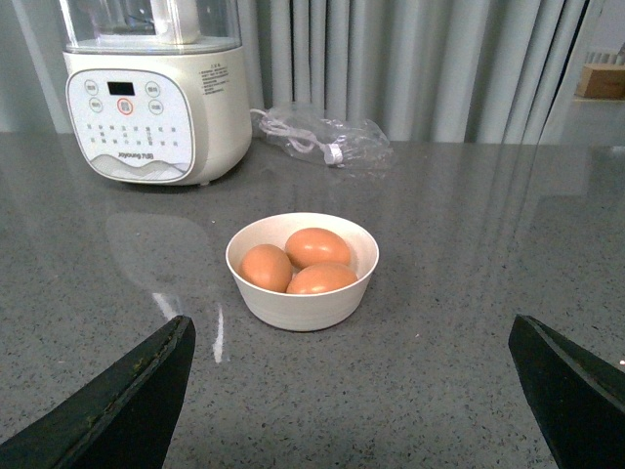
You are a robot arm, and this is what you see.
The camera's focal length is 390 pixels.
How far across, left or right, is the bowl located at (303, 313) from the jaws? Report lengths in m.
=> 0.015 metres to the left
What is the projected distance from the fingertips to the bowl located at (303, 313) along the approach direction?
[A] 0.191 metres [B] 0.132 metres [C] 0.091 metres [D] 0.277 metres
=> B
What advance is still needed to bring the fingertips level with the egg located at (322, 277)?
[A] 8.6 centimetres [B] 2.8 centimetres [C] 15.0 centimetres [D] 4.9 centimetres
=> C
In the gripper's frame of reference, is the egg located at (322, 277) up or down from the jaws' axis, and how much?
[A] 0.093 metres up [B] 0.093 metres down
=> B
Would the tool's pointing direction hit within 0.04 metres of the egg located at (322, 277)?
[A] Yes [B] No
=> B
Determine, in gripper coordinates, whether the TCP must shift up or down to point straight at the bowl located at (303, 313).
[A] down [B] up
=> A
